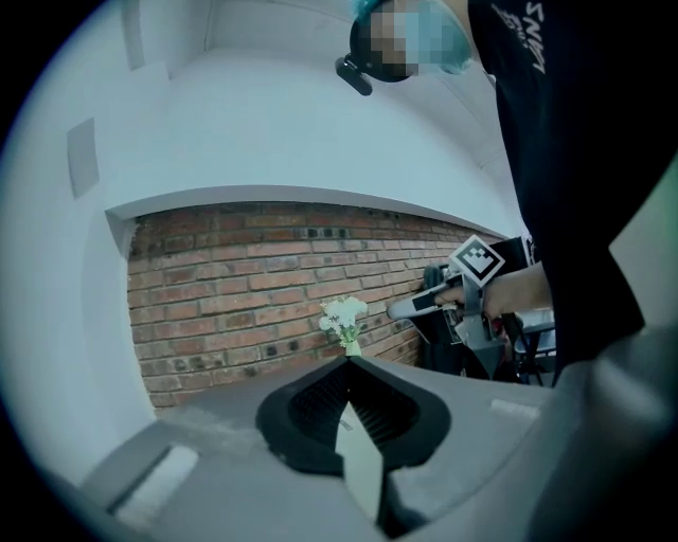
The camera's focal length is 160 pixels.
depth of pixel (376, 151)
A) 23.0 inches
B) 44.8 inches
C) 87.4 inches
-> A) 23.0 inches
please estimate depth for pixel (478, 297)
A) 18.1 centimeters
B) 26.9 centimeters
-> A) 18.1 centimeters
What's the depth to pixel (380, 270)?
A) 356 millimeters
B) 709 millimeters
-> B) 709 millimeters
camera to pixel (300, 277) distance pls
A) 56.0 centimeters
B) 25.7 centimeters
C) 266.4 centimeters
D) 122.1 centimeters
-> A) 56.0 centimeters
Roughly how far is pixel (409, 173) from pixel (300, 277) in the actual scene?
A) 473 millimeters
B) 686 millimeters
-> B) 686 millimeters
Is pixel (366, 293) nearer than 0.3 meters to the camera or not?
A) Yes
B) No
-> B) No
